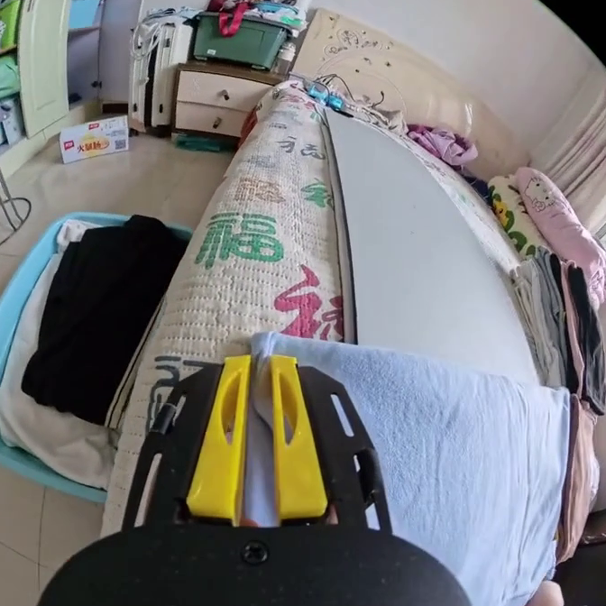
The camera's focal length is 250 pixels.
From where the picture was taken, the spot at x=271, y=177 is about 44 cm away.
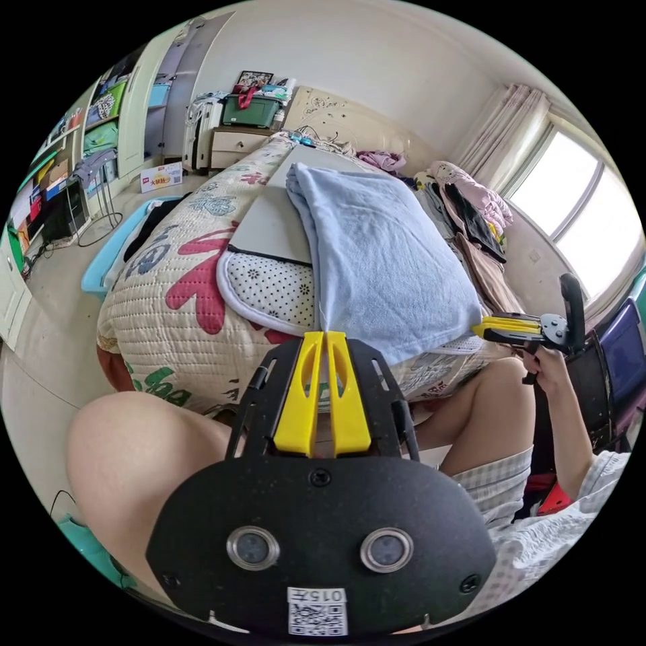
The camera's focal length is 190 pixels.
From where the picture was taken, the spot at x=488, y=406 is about 31 cm away.
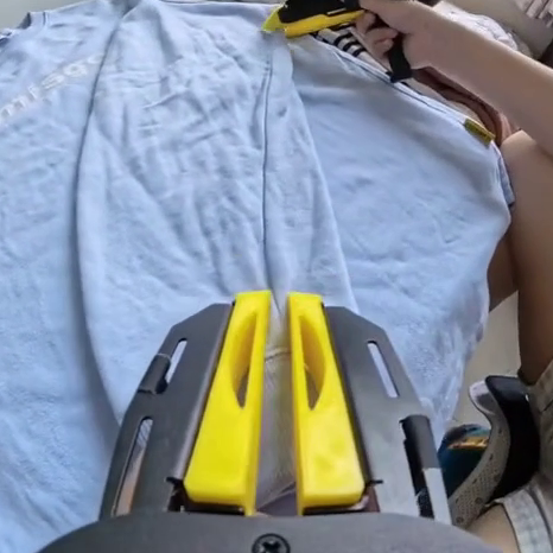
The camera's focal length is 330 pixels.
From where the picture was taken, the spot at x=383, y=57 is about 33 cm away.
